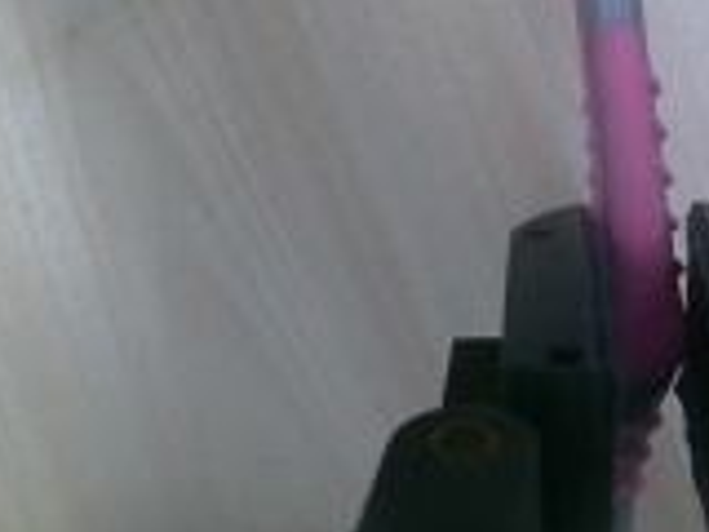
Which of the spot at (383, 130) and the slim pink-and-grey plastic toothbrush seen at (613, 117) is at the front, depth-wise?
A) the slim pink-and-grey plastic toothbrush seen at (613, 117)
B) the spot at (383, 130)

A)

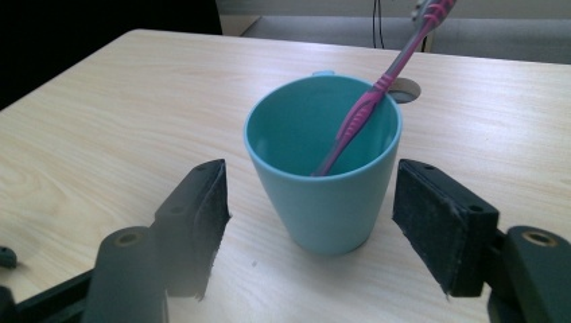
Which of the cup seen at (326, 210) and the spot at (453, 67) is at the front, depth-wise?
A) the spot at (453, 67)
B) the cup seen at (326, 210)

B)

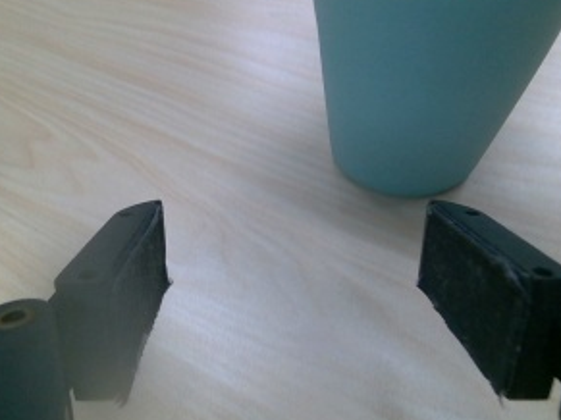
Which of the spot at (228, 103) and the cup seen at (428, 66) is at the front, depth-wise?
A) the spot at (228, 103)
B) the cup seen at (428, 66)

B)

